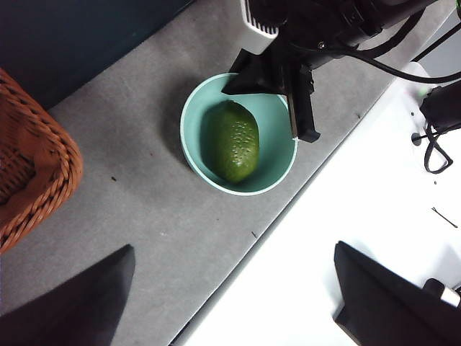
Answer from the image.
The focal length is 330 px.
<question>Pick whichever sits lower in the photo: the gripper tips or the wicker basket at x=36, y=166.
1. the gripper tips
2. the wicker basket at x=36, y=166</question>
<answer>1</answer>
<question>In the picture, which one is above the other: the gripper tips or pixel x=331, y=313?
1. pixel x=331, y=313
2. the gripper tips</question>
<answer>2</answer>
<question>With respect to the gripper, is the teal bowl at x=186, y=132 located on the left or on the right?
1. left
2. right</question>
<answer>1</answer>
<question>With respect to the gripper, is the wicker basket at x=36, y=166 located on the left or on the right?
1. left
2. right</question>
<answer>1</answer>
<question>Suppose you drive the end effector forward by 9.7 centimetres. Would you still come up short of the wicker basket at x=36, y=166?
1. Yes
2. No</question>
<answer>1</answer>
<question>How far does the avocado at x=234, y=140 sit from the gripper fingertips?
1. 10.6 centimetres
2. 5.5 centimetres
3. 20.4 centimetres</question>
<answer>3</answer>
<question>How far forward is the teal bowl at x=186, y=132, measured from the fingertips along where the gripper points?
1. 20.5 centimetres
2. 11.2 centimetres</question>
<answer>1</answer>
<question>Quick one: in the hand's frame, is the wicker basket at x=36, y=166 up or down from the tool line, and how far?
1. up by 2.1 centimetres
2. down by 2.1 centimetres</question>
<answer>2</answer>
